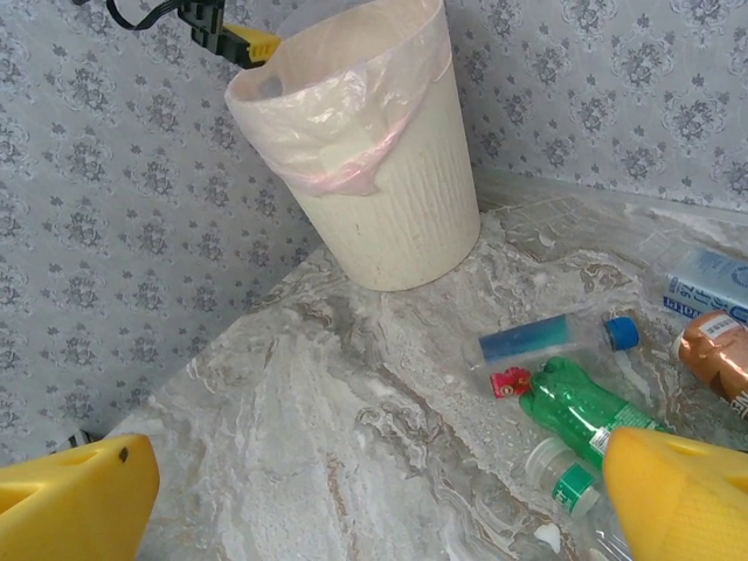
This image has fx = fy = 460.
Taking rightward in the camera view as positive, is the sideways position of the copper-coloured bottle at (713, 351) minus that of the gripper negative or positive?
positive
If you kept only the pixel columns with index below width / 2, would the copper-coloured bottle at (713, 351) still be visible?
no
